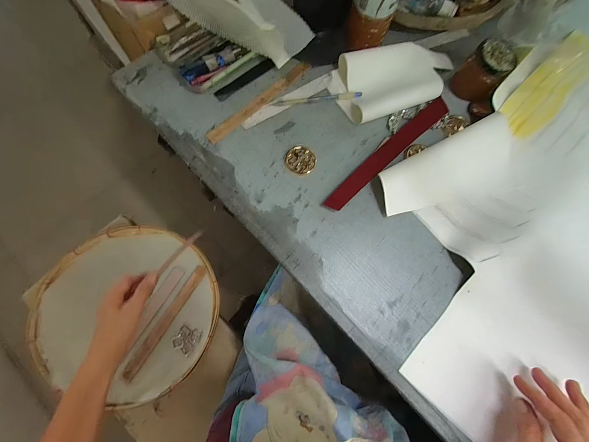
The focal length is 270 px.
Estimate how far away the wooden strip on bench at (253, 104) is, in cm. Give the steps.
Opposite edges: (208, 141), (308, 64)
Real size across the line of sight ≈ 20.0 cm
Size in pixels = √((308 - 208)² + (141 - 64)²) = 126 px
Distance = focal length · real size / size in pixels = 270 · 20.0 / 126 = 42.9 cm
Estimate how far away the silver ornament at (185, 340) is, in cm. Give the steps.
Opposite edges: (201, 329), (183, 354)
Real size across the line of sight ≈ 6.2 cm
Size in pixels = √((201 - 183)² + (354 - 329)²) = 31 px
Distance = focal length · real size / size in pixels = 270 · 6.2 / 31 = 54.0 cm
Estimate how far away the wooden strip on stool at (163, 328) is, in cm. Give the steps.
Opposite edges: (204, 266), (124, 380)
Real size across the line of sight ≈ 28.1 cm
Size in pixels = √((204 - 124)² + (380 - 266)²) = 139 px
Distance = focal length · real size / size in pixels = 270 · 28.1 / 139 = 54.6 cm
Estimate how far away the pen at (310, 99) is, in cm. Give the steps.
Opposite edges: (270, 103), (362, 94)
Real size across the line of sight ≈ 14.7 cm
Size in pixels = √((362 - 270)² + (103 - 94)²) = 92 px
Distance = focal length · real size / size in pixels = 270 · 14.7 / 92 = 43.1 cm
